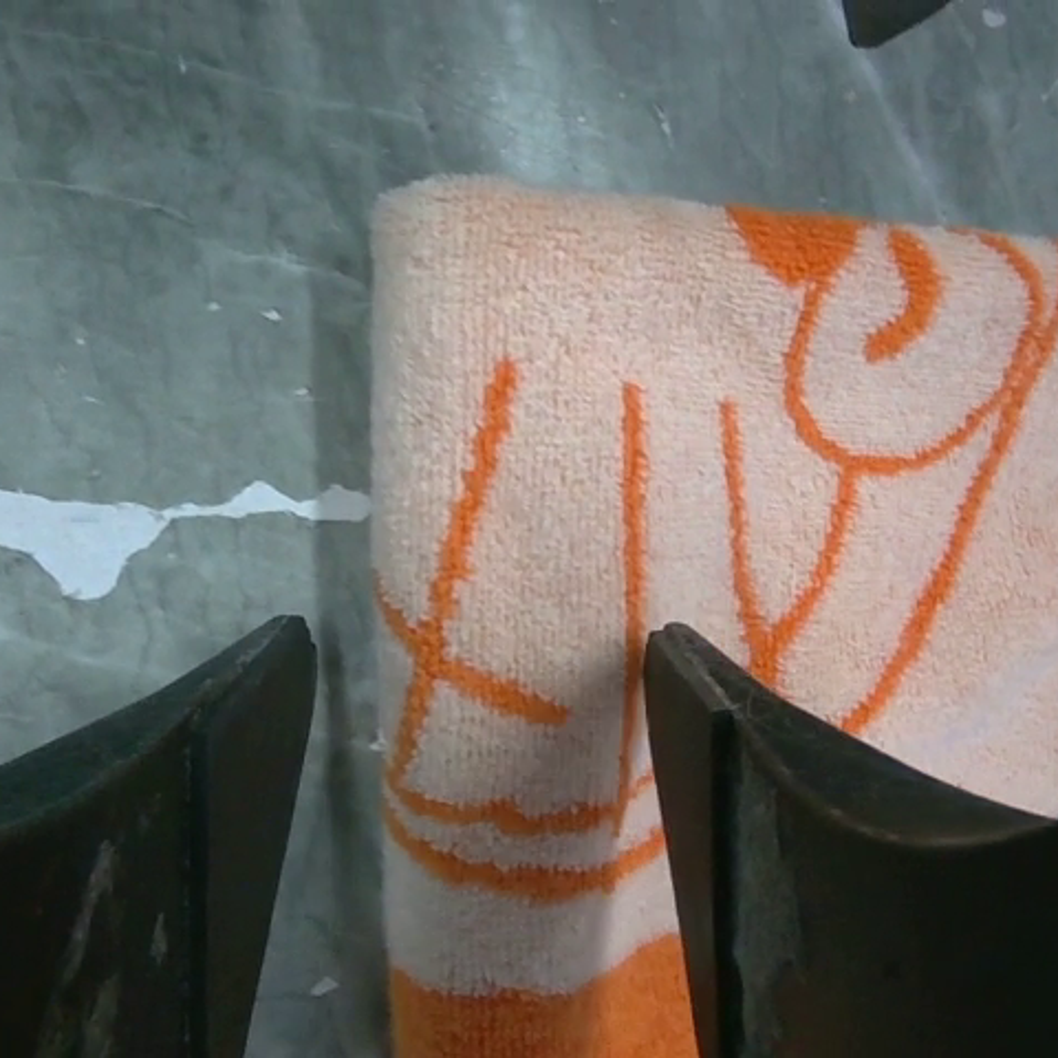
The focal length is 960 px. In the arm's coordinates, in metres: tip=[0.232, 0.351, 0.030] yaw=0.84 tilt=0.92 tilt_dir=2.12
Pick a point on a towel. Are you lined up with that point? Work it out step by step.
Towel: at (1012, 474)
Where the gripper would land if lowered straight down: (476, 644)
Gap right in the image ≈ 0.111 m
Gap up in the image ≈ 0.028 m
Image right, in the arm's axes = (cos(yaw), sin(yaw)) = (cos(0.84), sin(0.84)) = (0.667, 0.745)
Image up, in the arm's axes = (-sin(yaw), cos(yaw)) = (-0.745, 0.667)
Move = gap right · image right + gap up · image up = 0.111 · (0.667, 0.745) + 0.028 · (-0.745, 0.667) = (0.053, 0.101) m
New position = tip + move = (0.232, 0.351) + (0.053, 0.101) = (0.285, 0.452) m
Distance to move = √(0.053² + 0.101²) = 0.114 m
Lined up (within 0.02 m)? 0.114 ≥ 0.02, so no
